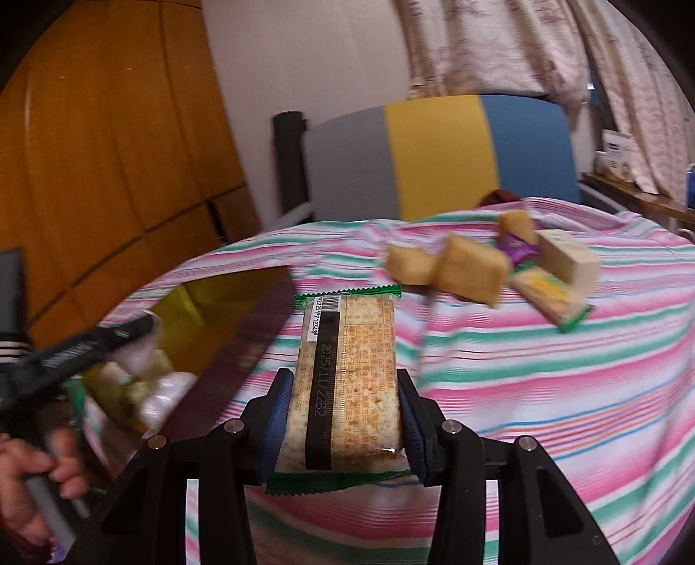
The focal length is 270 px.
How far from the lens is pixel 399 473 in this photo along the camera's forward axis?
0.083 m

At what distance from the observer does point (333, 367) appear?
0.111 m

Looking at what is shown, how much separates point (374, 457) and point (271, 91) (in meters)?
1.547

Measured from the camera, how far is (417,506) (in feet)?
0.385

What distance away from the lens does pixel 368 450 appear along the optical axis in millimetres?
85

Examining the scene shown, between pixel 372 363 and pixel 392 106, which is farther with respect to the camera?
pixel 392 106

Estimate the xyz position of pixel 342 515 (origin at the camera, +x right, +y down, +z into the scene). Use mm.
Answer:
(1, 126, 122)

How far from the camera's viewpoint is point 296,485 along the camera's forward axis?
84mm

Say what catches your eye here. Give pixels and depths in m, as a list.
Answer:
- striped cloth (543, 390): 0.149 m
- green-edged rice cracker bar (347, 382): 0.105 m
- box (216, 313): 0.396 m

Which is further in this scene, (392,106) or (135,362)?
(392,106)

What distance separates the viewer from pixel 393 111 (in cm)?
80.3

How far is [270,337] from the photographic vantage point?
28.1 centimetres

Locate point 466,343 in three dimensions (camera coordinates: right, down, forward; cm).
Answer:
(10.8, 3.5, 21.2)

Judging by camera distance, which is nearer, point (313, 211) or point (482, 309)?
point (482, 309)

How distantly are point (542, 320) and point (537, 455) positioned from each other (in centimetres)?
21.2

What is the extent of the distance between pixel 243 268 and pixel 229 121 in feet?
4.035

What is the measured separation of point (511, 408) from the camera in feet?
0.486

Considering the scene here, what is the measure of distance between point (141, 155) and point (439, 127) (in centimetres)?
115.7
